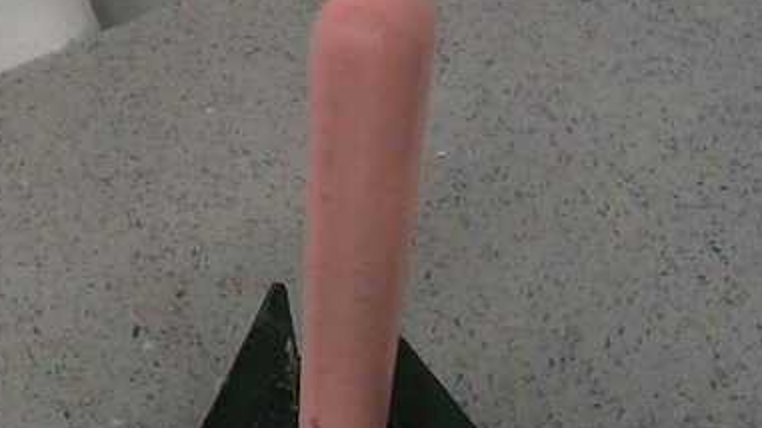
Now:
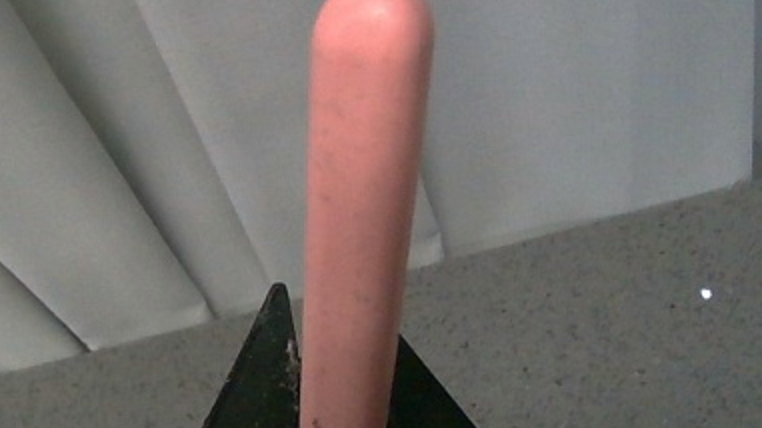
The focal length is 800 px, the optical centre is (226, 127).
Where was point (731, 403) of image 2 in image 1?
out of view
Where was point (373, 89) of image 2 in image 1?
moved
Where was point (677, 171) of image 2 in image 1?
out of view
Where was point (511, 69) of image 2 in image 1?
out of view
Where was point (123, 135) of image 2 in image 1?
out of view
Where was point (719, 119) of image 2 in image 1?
out of view
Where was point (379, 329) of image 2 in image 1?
on the gripper
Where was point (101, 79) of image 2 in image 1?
out of view
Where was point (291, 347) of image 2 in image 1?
on the gripper
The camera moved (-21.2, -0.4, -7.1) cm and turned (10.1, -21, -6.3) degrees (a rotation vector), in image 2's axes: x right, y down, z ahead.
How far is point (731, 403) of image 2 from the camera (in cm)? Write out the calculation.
Same point in image 1: out of view, so can't triangulate
Depth ≈ 34.4 cm
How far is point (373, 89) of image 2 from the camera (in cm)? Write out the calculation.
Same point in image 1: it moved, so can't triangulate
Depth ≈ 5.6 cm
